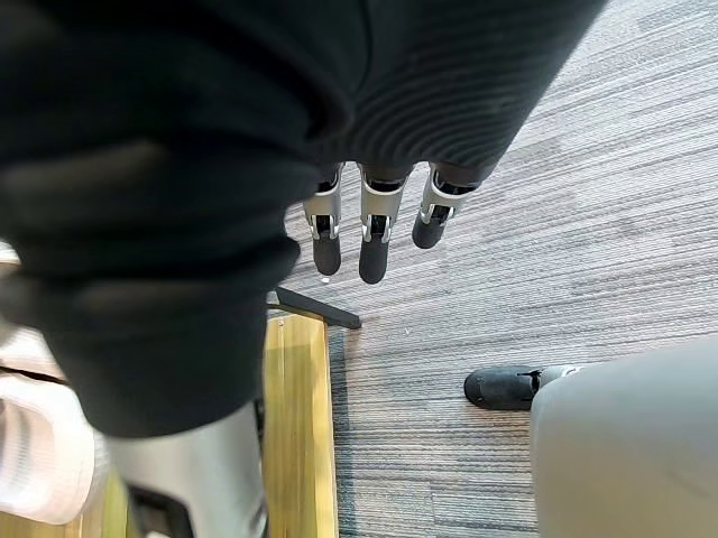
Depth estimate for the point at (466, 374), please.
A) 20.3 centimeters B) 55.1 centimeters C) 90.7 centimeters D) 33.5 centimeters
B)
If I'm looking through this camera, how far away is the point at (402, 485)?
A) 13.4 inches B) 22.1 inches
B)
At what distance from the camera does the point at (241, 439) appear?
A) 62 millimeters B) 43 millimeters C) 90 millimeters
A)
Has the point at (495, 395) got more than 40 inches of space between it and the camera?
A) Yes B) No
B)
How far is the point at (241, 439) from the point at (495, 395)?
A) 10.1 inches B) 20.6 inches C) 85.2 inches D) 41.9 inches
B)
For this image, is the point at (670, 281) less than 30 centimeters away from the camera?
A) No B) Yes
A)
